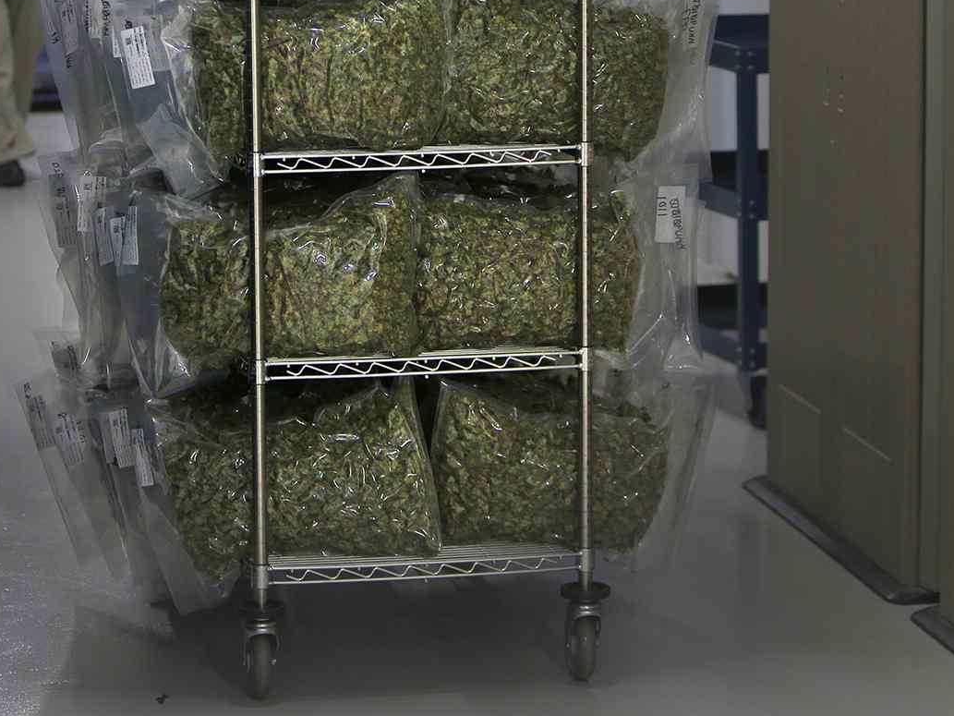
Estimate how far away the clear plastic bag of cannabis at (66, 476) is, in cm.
411.7
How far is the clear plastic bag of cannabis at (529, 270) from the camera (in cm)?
379.1
